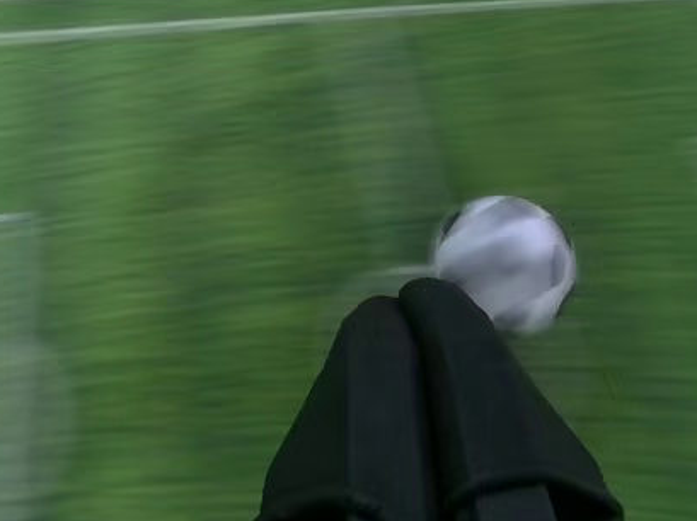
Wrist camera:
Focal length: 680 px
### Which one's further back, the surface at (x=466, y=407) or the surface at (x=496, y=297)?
The surface at (x=496, y=297)

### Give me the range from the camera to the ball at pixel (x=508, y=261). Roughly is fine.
Roughly 11 centimeters

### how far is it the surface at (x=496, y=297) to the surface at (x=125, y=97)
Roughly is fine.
Roughly 9 centimeters

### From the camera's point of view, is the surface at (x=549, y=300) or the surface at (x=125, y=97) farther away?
The surface at (x=125, y=97)

